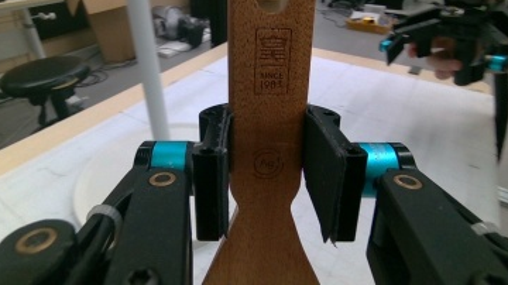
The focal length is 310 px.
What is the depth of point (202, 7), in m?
3.198
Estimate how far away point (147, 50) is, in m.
0.275
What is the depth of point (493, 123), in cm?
46.0
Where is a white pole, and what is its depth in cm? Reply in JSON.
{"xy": [153, 83], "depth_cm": 29.4}
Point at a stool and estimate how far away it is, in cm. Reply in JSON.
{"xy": [43, 81], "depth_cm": 107.9}
